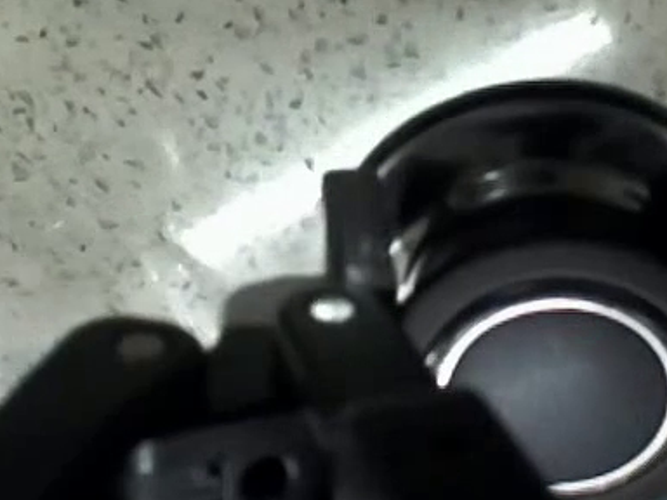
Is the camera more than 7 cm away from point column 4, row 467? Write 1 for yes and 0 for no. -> 1
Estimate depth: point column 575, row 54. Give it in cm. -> 25.5 cm
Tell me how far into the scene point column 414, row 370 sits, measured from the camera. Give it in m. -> 0.118 m
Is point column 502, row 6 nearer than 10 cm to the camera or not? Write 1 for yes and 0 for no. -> 0
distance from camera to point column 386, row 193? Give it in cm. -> 16.3 cm
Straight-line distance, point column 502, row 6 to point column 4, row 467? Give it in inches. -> 6.8 in
